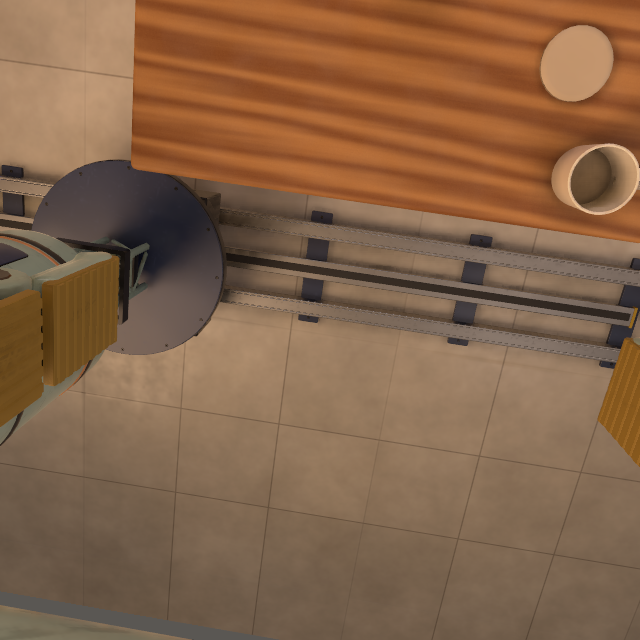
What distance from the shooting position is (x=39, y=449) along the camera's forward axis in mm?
1883

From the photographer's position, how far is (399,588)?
1942mm

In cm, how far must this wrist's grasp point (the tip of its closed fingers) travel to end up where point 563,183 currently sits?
53.1

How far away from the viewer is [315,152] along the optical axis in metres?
0.694

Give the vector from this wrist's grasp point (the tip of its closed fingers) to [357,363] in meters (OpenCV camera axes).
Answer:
(0.099, 0.126, 1.500)

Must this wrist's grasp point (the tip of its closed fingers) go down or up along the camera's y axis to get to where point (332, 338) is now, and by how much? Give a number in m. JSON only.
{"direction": "down", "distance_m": 0.049}

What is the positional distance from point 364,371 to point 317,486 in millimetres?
439

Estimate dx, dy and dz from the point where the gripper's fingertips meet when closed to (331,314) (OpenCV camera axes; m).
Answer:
(0.019, -0.022, 1.417)

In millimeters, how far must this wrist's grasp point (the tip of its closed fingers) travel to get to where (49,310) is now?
101

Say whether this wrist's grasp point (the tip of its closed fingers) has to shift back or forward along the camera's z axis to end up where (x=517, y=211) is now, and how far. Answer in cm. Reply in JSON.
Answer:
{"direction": "forward", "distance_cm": 49.7}

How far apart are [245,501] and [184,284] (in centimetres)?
85.8

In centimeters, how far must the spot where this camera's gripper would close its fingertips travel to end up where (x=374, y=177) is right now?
53.4

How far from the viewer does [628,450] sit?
0.177 meters

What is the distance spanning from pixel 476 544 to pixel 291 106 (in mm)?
1650

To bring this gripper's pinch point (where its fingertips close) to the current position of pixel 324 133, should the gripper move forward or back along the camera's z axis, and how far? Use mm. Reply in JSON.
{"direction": "forward", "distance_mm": 487}

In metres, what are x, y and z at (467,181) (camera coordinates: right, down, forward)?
(0.182, -0.171, 0.691)

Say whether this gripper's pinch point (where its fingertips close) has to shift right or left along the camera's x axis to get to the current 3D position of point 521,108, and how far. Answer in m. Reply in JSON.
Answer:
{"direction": "right", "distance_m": 0.224}

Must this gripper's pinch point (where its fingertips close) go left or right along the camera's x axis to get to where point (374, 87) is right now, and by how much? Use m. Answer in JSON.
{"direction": "right", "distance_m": 0.050}

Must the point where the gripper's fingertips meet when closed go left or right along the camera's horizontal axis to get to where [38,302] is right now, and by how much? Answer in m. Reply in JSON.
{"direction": "left", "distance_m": 0.090}

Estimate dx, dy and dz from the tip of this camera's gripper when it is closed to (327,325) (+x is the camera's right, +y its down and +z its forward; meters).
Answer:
(0.008, 0.010, 1.470)
